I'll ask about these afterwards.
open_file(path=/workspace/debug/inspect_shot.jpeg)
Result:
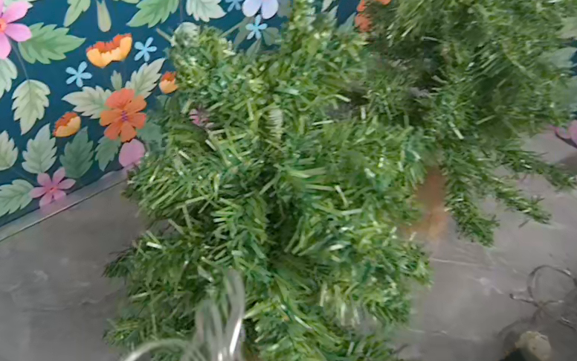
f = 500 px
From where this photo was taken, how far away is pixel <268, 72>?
28.6 cm
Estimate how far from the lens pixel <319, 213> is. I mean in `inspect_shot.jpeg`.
29.7 cm
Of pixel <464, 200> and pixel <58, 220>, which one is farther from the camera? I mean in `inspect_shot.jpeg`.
pixel <58, 220>
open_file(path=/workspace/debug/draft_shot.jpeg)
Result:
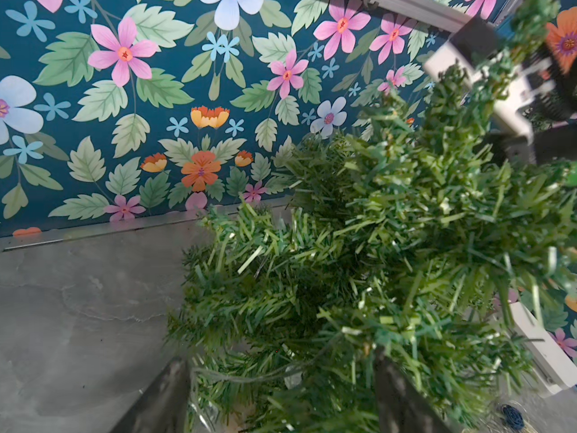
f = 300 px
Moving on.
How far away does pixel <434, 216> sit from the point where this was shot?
15.0 cm
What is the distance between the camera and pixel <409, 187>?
14.4 cm
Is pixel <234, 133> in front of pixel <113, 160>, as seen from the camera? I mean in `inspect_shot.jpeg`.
yes
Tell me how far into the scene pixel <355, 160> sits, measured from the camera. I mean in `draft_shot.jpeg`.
14.6 cm
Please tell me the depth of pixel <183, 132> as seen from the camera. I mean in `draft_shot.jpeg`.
46.3 cm
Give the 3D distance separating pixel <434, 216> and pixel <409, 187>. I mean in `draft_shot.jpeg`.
2.0 cm
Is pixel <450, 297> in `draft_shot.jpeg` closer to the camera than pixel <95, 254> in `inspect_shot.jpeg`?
yes
